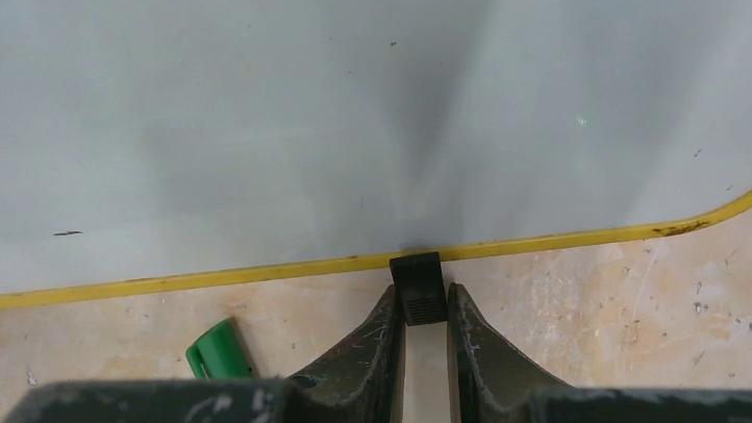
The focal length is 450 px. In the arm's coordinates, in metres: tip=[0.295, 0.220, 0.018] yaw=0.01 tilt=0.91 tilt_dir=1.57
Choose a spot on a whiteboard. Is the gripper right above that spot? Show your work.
Whiteboard: pixel (252, 123)
Going straight down, the gripper lands at: (429, 293)
Error right in the picture ≈ -0.037 m
Error up in the picture ≈ 0.040 m
Picture right, in the arm's axes = (cos(yaw), sin(yaw)) = (cos(0.01), sin(0.01)) = (1.000, 0.010)
Picture up, in the arm's axes = (-sin(yaw), cos(yaw)) = (-0.010, 1.000)
Move = error right · picture right + error up · picture up = -0.037 · (1.000, 0.010) + 0.040 · (-0.010, 1.000) = (-0.037, 0.040) m
New position = tip + move = (0.295, 0.220) + (-0.037, 0.040) = (0.258, 0.260) m
Length of the move = √((-0.037)² + 0.040²) = 0.054 m
Lined up (within 0.02 m)? 0.054 ≥ 0.02, so no
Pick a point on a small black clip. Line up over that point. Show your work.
Small black clip: pixel (415, 269)
Going straight down, the gripper lands at: (429, 293)
Error right in the picture ≈ -0.005 m
Error up in the picture ≈ 0.009 m
Picture right, in the arm's axes = (cos(yaw), sin(yaw)) = (cos(0.01), sin(0.01)) = (1.000, 0.010)
Picture up, in the arm's axes = (-sin(yaw), cos(yaw)) = (-0.010, 1.000)
Move = error right · picture right + error up · picture up = -0.005 · (1.000, 0.010) + 0.009 · (-0.010, 1.000) = (-0.005, 0.009) m
New position = tip + move = (0.295, 0.220) + (-0.005, 0.009) = (0.290, 0.229) m
Length of the move = √((-0.005)² + 0.009²) = 0.010 m
Already lined up (within 0.02 m)? 0.010 < 0.02, so yes
